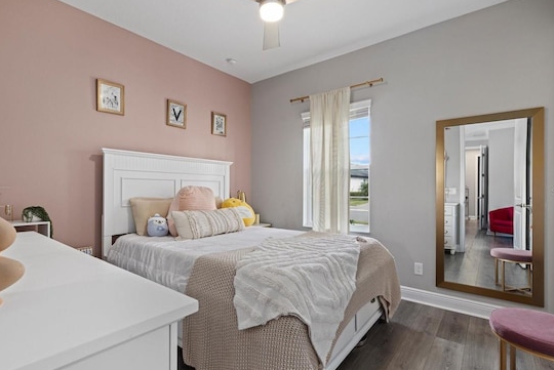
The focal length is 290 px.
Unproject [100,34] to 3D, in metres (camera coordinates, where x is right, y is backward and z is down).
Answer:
(-1.70, -2.74, -1.44)

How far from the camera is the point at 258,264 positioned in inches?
63.1

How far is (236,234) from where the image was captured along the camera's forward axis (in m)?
2.81

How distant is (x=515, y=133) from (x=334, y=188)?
1684mm

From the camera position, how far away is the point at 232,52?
3494mm

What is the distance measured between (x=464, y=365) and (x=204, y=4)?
133 inches

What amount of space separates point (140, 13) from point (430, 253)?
3619mm

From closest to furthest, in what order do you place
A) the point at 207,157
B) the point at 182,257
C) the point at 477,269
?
the point at 182,257, the point at 477,269, the point at 207,157

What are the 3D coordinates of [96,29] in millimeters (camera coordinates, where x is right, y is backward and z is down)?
(-1714, -2721, -1478)

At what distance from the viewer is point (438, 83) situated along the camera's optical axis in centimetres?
296

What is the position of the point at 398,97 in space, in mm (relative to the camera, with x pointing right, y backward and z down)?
(1271, -3177, -915)

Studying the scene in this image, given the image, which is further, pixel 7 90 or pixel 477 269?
pixel 477 269

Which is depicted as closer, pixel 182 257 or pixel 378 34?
pixel 182 257

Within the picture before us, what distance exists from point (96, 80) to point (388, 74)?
2.95 meters

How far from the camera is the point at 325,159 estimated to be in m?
3.57

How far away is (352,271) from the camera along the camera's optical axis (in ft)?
6.08

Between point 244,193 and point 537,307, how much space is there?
3.31m

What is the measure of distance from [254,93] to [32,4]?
8.77 feet

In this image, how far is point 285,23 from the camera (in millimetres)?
2929

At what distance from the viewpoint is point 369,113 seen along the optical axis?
3353mm

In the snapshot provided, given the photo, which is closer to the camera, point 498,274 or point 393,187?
point 498,274

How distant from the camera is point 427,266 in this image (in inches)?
118

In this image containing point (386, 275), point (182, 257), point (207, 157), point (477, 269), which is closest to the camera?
point (182, 257)
